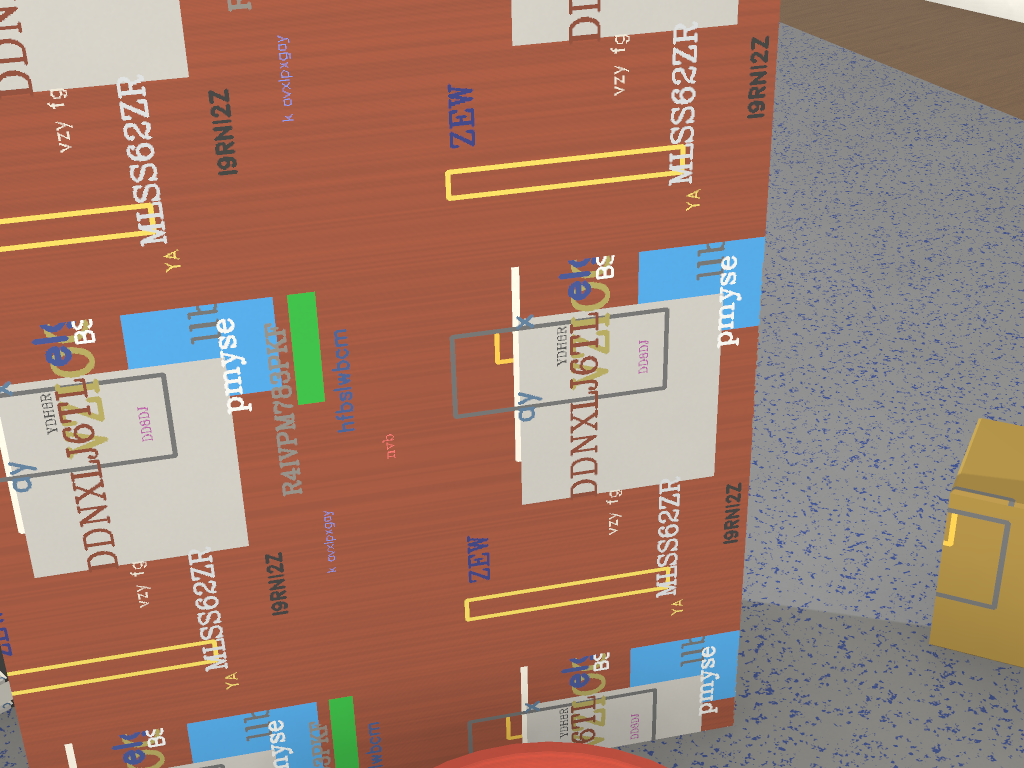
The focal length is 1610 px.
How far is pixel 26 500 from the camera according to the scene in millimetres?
308

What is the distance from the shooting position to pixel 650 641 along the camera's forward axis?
0.363 meters

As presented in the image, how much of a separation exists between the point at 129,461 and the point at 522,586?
0.089m

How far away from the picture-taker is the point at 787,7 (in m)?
3.734

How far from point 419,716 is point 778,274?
0.923ft

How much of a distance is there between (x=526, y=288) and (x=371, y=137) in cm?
4.4

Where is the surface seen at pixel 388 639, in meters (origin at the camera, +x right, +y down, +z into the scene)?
(-0.026, 0.055, 0.345)

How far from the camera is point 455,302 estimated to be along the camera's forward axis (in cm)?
30.8

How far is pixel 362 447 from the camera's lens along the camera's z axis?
1.049 ft

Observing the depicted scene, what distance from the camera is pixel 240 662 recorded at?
1.113ft

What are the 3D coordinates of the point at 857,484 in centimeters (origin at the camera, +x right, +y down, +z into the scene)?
(10.1, 2.9, 46.9)

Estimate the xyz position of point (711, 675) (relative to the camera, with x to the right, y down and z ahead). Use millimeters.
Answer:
(46, 67, 372)

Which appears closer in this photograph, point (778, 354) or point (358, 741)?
point (358, 741)

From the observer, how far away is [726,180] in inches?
12.16

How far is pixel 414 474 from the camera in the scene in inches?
12.83

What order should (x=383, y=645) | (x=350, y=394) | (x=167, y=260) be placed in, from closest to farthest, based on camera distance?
(x=167, y=260) → (x=350, y=394) → (x=383, y=645)

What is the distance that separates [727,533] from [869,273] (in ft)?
0.848

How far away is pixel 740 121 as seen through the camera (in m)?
0.303

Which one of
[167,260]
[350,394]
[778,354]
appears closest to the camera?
[167,260]

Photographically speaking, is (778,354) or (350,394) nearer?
(350,394)

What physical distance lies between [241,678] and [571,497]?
8.0 cm

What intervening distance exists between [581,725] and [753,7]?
6.64 inches

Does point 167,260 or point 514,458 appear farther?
point 514,458
